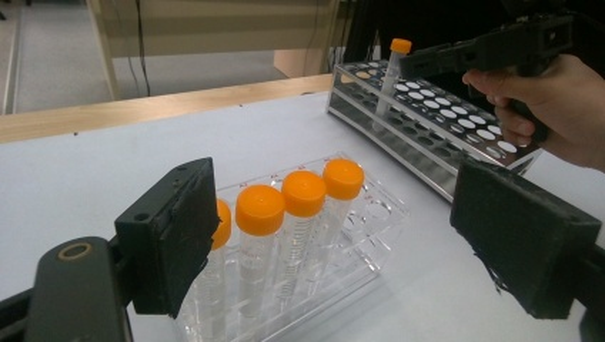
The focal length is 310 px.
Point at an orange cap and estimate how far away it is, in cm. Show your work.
Position in the image: (258, 205)
Edges: (259, 185), (259, 235)
Apparent size = 235 - 185 = 50 px
Physical size ≈ 2.2 cm
Distance from the camera = focal length · physical size / apparent size = 310 · 2.2 / 50 = 13.6 cm
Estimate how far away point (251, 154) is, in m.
0.36
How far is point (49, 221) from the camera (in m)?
0.25
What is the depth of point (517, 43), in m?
0.24
